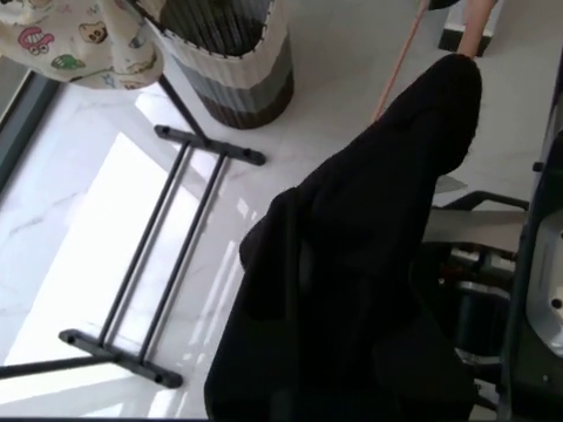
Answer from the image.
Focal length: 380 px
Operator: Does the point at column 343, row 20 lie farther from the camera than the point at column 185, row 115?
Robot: Yes
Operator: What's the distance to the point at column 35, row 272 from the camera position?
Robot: About 1156 millimeters
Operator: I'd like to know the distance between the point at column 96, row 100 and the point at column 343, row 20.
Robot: About 891 millimeters
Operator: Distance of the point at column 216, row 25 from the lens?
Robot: About 1233 millimeters
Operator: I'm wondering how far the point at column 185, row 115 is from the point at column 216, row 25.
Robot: About 402 millimeters
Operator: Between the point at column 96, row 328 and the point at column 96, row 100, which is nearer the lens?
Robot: The point at column 96, row 328
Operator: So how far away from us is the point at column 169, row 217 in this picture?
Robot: About 1165 millimeters
